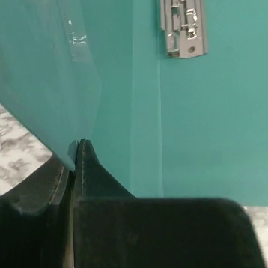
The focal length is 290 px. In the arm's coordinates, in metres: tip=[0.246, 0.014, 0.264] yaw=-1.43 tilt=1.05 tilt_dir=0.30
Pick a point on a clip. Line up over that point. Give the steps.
Clip: at (181, 3)
Spot straight below the gripper: (105, 146)
Offset right in the image ≈ 0.056 m
Offset up in the image ≈ 0.102 m
Image right, in the arm's axes = (cos(yaw), sin(yaw)) = (cos(-1.43), sin(-1.43)) = (0.140, -0.990)
Image up, in the arm's axes = (-sin(yaw), cos(yaw)) = (0.990, 0.140)
Move = offset right · image right + offset up · image up = 0.056 · (0.140, -0.990) + 0.102 · (0.990, 0.140) = (0.109, -0.041) m
Goal = tip + move = (0.246, 0.014) + (0.109, -0.041) = (0.355, -0.027) m
Distance to move = √(0.109² + (-0.041)²) = 0.116 m
Lined up already (within 0.02 m)? 0.116 ≥ 0.02, so no
